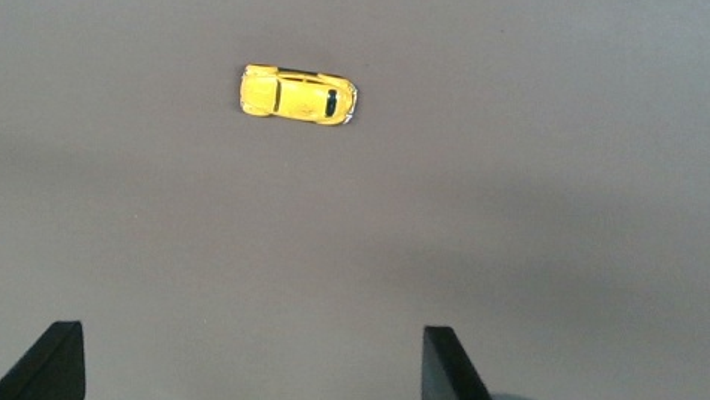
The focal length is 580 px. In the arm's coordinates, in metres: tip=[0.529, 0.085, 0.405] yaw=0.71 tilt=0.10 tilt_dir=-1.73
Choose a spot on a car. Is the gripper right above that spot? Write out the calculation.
Car: at (300, 94)
Going straight down, the gripper lands at: (312, 118)
Offset right in the image ≈ -0.010 m
Offset up in the image ≈ 0.022 m
Image right, in the arm's axes = (cos(yaw), sin(yaw)) = (cos(0.71), sin(0.71)) = (0.758, 0.652)
Image up, in the arm's axes = (-sin(yaw), cos(yaw)) = (-0.652, 0.758)
Move = offset right × image right + offset up × image up = -0.010 × (0.758, 0.652) + 0.022 × (-0.652, 0.758) = (-0.022, 0.010) m
Target = tip + move = (0.529, 0.085) + (-0.022, 0.010) = (0.507, 0.095) m
Distance to move = √((-0.022)² + 0.010²) = 0.024 m
Lined up (within 0.02 m)? 0.024 ≥ 0.02, so no
